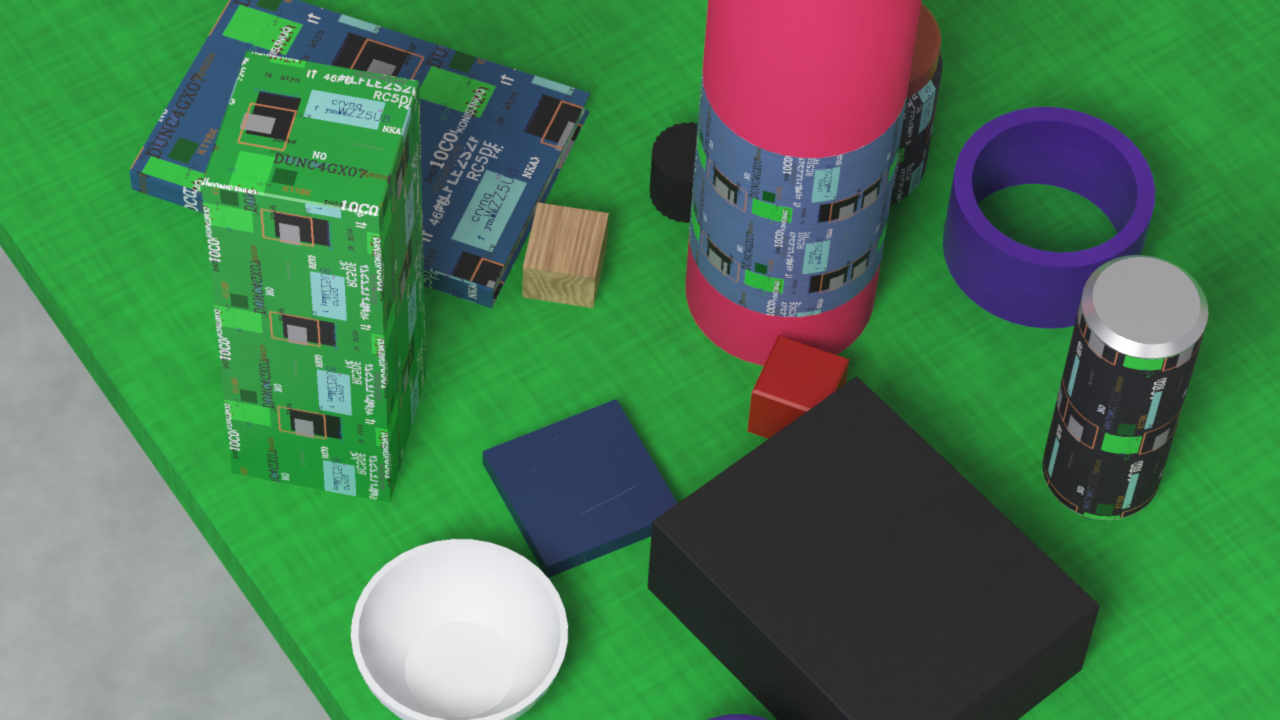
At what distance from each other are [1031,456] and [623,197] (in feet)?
0.760

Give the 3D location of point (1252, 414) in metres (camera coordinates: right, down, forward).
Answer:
(0.278, 0.025, 1.598)

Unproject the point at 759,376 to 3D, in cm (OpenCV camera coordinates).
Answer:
(5.3, 0.7, 156.0)

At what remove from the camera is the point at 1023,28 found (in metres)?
1.724

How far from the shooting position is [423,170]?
1642 mm

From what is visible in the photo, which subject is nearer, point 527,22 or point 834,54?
point 834,54

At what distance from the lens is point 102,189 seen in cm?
164.7

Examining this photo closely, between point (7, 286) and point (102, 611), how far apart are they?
280 millimetres

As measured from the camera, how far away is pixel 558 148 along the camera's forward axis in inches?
65.05

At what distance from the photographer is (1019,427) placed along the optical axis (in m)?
1.589

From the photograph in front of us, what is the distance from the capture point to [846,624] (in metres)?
1.463

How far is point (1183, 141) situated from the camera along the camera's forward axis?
1.687 meters

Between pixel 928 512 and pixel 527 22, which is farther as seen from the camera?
pixel 527 22

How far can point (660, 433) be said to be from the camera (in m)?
1.580

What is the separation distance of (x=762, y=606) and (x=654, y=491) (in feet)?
0.347

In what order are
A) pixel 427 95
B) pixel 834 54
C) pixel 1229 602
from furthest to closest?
pixel 427 95 → pixel 1229 602 → pixel 834 54

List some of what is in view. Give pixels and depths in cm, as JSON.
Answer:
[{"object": "can", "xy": [1123, 386], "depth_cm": 147.4}, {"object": "bowl", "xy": [459, 632], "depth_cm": 151.3}]

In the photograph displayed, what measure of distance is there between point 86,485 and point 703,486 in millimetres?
995
